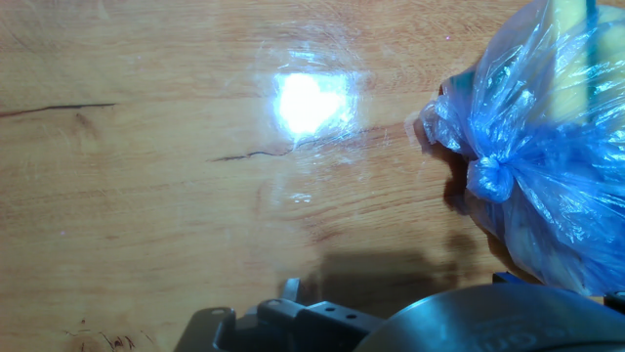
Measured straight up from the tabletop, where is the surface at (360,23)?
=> 0.0 cm.
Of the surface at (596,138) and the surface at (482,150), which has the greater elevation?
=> The surface at (596,138).
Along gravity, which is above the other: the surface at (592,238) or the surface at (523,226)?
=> The surface at (592,238).
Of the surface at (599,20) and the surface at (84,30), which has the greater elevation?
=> The surface at (599,20).
